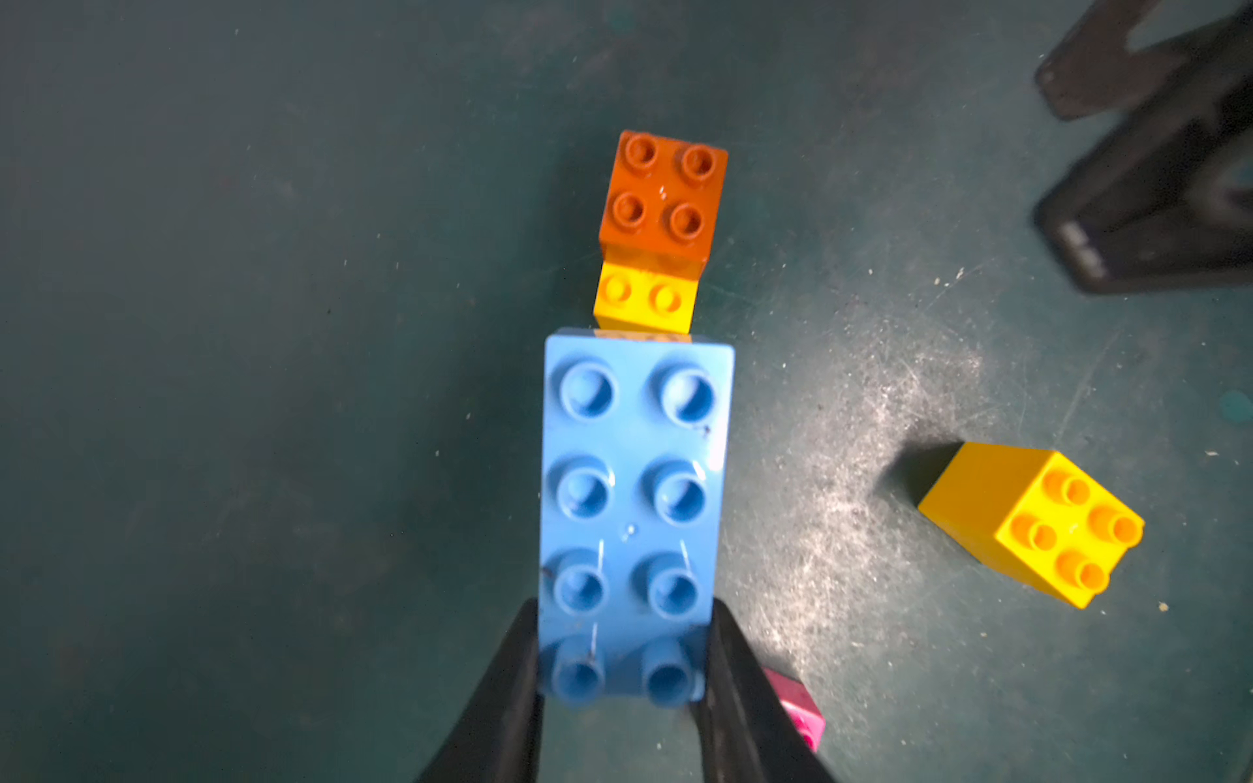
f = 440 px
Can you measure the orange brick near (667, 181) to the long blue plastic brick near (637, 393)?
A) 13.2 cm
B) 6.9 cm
B
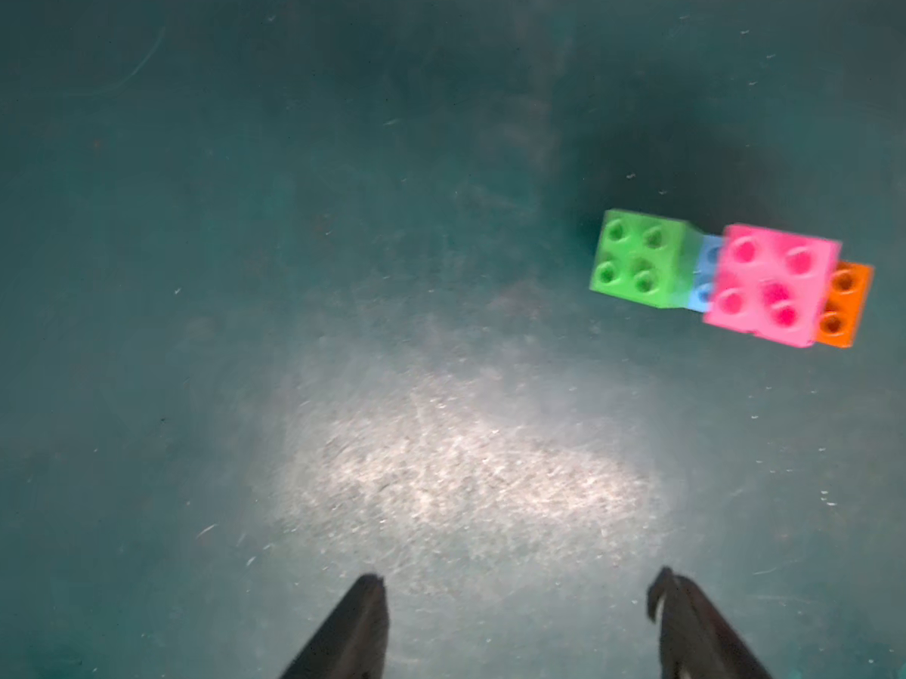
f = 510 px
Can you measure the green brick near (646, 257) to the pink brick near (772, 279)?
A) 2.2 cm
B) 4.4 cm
B
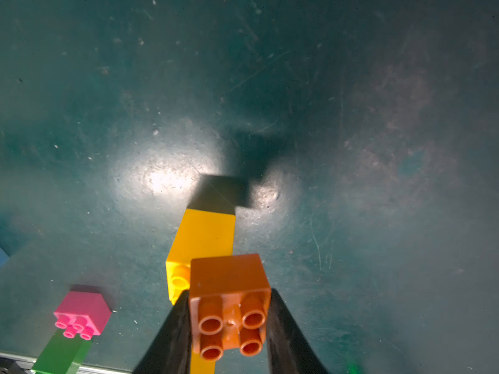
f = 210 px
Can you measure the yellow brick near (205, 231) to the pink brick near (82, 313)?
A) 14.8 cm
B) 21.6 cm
A
